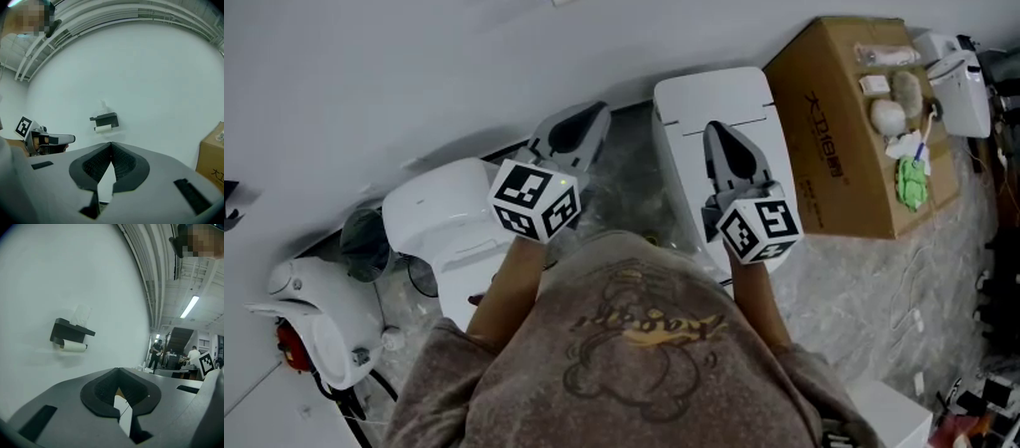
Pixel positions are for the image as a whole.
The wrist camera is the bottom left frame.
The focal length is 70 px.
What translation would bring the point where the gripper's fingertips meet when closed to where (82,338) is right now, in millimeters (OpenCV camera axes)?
(-181, -37, 254)

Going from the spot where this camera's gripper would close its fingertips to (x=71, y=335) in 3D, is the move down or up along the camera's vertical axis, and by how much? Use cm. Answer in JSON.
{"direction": "up", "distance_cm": 5.9}

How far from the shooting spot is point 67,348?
0.687 feet

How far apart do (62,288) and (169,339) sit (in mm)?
4936

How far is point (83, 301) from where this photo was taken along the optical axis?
12.98 inches

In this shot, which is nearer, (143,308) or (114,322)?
(114,322)

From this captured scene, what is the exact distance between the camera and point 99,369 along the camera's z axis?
1.690ft

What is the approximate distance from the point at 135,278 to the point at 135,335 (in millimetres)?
1063

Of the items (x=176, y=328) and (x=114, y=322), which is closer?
(x=114, y=322)

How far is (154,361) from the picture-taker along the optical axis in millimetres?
2784

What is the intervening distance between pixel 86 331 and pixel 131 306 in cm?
80.0

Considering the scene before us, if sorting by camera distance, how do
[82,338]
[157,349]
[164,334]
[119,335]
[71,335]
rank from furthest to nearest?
1. [164,334]
2. [157,349]
3. [119,335]
4. [82,338]
5. [71,335]

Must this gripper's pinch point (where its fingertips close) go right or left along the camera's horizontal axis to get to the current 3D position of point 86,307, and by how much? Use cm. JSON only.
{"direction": "left", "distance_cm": 13.1}

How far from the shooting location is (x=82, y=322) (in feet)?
0.876

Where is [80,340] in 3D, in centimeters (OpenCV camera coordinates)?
(-17.7, 2.6, 35.2)

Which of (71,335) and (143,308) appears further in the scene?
(143,308)

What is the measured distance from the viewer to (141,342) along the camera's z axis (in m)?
1.790

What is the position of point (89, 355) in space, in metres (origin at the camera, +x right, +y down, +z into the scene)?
(-0.152, 0.131, 0.416)

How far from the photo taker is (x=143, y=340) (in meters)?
2.120

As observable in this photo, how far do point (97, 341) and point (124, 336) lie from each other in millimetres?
445

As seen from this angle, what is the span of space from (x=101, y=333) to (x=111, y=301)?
28.6 centimetres

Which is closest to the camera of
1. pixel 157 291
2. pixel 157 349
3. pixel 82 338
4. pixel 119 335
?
pixel 82 338

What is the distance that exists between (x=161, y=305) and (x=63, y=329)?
2360 mm

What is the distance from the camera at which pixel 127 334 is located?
896 millimetres

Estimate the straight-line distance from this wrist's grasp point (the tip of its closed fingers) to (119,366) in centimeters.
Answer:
81.1

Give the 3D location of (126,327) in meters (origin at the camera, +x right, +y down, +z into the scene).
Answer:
(0.180, -0.103, 0.820)

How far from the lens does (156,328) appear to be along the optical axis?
136.60 inches
